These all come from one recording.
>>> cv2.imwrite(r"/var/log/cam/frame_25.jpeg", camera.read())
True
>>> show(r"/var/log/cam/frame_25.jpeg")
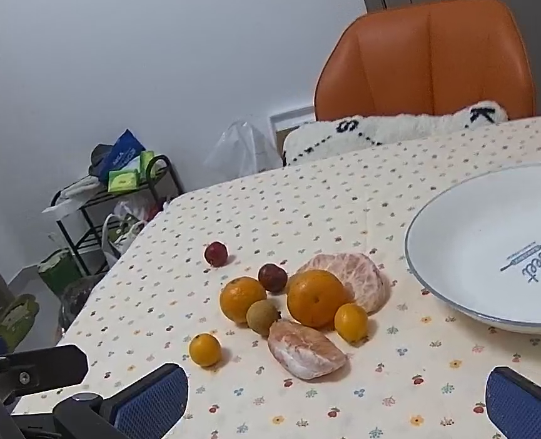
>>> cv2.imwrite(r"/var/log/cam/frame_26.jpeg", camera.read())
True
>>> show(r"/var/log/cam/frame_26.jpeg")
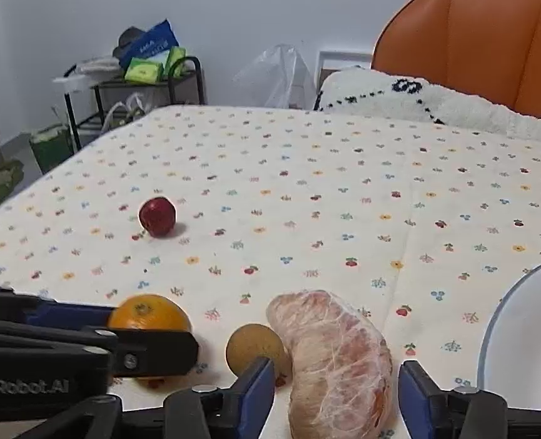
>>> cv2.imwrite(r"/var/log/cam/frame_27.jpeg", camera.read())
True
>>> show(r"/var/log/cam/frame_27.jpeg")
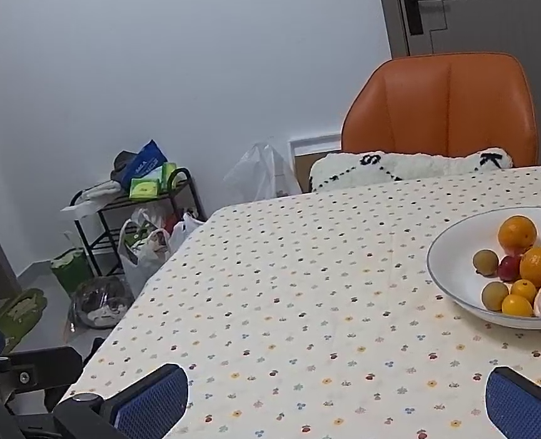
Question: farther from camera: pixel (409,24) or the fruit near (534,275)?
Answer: pixel (409,24)

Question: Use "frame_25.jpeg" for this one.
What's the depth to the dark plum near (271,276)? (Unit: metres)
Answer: 0.40 meters

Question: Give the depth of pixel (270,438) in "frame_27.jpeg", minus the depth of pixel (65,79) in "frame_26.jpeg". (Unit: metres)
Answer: -1.52 meters

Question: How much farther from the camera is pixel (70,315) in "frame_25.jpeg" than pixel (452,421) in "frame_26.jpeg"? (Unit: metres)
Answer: 1.82 meters

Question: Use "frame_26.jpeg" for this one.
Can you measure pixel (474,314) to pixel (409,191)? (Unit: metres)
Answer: 0.13 meters

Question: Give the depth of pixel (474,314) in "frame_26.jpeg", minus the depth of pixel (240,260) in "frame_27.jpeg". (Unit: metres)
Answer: -0.41 meters

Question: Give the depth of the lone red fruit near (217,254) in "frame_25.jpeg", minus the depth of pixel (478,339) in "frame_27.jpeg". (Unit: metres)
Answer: 0.11 meters

